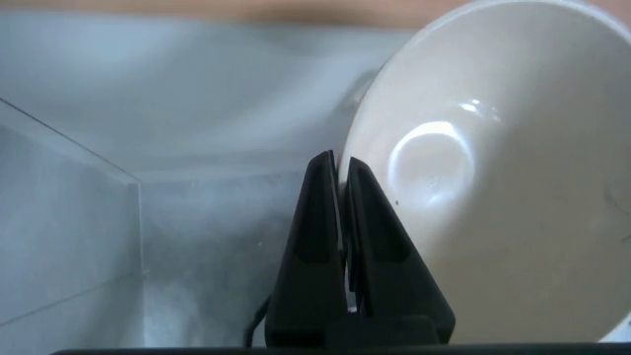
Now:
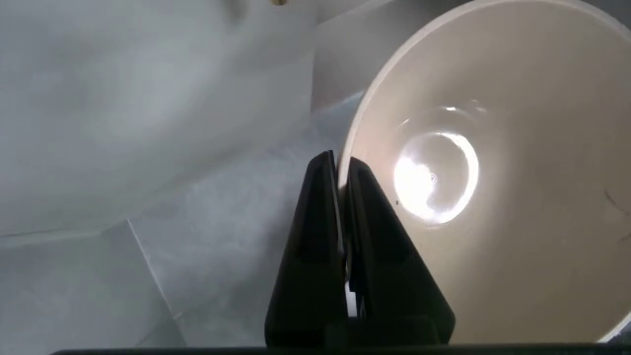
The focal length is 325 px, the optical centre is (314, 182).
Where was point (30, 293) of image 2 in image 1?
[90, 208]
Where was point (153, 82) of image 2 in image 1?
[280, 127]
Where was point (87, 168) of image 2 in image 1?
[197, 147]
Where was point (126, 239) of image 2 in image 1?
[134, 195]
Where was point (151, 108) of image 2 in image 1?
[263, 135]
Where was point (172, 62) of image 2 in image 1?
[296, 124]
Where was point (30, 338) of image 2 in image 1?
[83, 240]
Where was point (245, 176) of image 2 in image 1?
[244, 183]
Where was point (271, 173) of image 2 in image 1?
[264, 189]
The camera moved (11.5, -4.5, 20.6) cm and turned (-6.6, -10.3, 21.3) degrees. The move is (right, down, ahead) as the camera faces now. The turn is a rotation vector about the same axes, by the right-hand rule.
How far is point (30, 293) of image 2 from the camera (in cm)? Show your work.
Match in image 1: (90, 208)
Lens distortion: small
With the camera's turn undone = (90, 208) rotated by (6.6, 10.3, -21.3) degrees = (184, 232)
Parallax in x = 184 - 30 = 154 px
Pixels from centre = 184 - 314 = -130 px
Depth = (focal length * move right - pixels from centre * move ahead) / parallax = (325 * 11.5 - (-130) * 20.6) / 154 = (3737.5 - (-2678)) / 154 = 6415.5 / 154 = 41.7 cm
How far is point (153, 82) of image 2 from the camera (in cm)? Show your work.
Match in image 1: (280, 127)
Lens distortion: small
With the camera's turn undone = (280, 127) rotated by (6.6, 10.3, -21.3) degrees = (312, 95)
Parallax in x = 312 - 153 = 159 px
Pixels from centre = 312 - 314 = -2 px
Depth = (focal length * move right - pixels from centre * move ahead) / parallax = (325 * 11.5 - (-2) * 20.6) / 159 = (3737.5 - (-41.2)) / 159 = 3778.7 / 159 = 23.8 cm
